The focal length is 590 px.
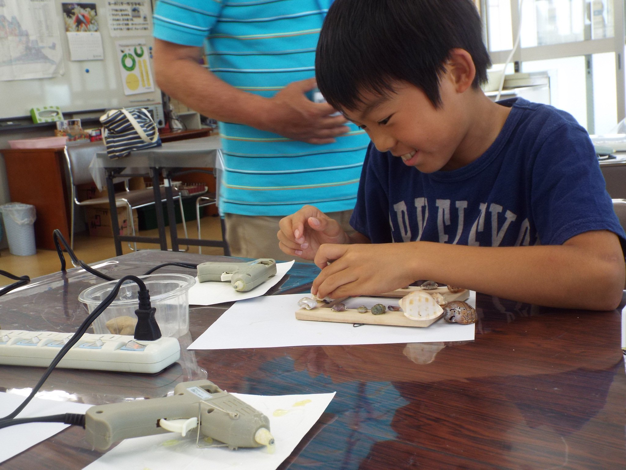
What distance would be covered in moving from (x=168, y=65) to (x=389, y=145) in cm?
56

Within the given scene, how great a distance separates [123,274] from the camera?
1.03 meters

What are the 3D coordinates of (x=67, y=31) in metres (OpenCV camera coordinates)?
(-1.94, -1.60, 4.66)

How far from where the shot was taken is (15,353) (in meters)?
0.67

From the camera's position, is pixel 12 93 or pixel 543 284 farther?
pixel 12 93

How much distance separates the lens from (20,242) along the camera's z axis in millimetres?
4125

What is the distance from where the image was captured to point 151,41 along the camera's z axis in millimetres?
5262

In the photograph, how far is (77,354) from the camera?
637 millimetres

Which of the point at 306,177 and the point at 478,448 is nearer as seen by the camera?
the point at 478,448

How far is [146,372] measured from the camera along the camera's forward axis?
2.01 feet

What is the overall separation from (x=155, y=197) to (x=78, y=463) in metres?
3.19

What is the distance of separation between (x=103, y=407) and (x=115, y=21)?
17.0 ft

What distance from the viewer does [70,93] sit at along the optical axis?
15.4 ft

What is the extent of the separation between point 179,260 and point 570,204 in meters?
0.69

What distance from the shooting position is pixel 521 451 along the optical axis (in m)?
0.41

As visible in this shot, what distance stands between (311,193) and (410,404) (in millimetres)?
722

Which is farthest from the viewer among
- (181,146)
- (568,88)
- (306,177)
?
(568,88)

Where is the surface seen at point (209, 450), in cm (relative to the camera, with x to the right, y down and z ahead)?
(-8, 17, 45)

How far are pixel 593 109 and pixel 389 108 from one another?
472 cm

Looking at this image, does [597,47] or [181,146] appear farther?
[597,47]

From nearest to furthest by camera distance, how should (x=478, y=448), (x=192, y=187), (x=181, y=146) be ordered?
1. (x=478, y=448)
2. (x=181, y=146)
3. (x=192, y=187)

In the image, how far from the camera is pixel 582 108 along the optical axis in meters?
4.96

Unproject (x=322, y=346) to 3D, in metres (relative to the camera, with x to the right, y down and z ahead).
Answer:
(0.01, 0.12, 0.65)
